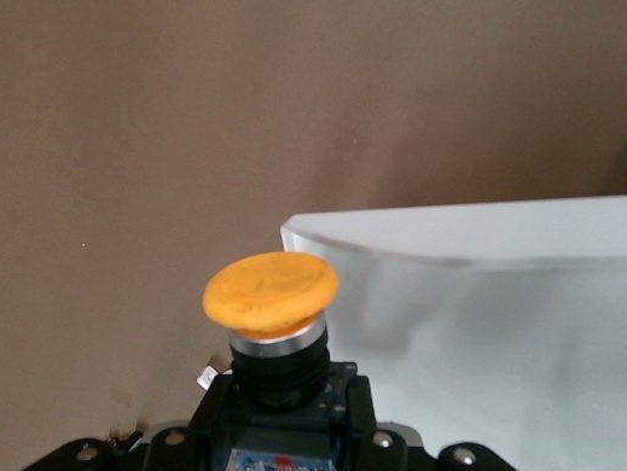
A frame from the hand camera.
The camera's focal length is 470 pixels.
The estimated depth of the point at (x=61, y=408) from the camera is 0.648m.
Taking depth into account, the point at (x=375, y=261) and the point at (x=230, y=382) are 0.072m apart.
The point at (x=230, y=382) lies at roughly 0.150m from the camera.
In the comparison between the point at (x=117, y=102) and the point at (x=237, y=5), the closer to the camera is the point at (x=237, y=5).
